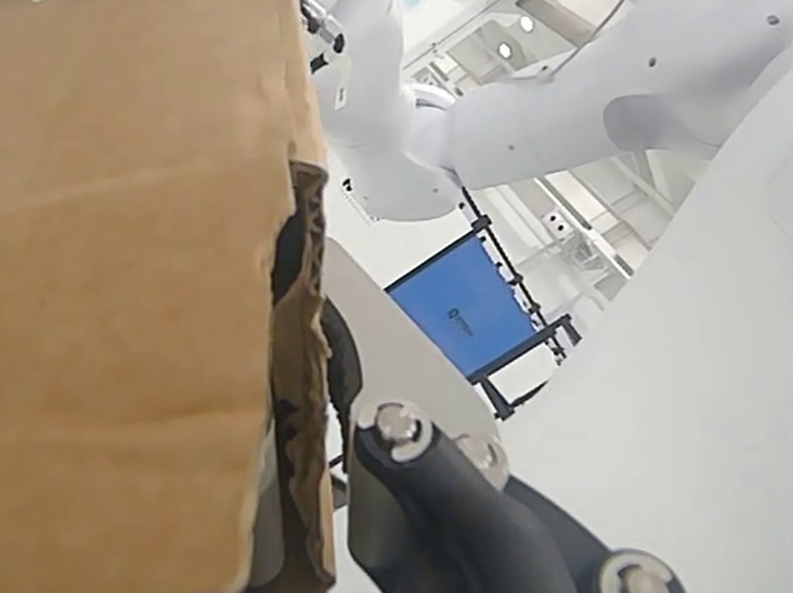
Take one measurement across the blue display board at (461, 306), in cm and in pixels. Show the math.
Real size ≈ 72.3 cm
Edges: (431, 261), (498, 362)
Size in the image = sqrt((498 - 431)^2 + (362 - 261)^2) = 121 px
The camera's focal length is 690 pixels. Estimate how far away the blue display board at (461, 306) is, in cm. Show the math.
Depth = focal length * real size / size in the image = 690 * 72.3 / 121 = 412.3 cm
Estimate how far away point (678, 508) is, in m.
0.286
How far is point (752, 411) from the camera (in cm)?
27.3
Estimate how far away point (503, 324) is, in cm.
405.1
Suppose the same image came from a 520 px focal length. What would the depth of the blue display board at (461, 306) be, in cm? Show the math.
Depth = focal length * real size / size in the image = 520 * 72.3 / 121 = 310.7 cm
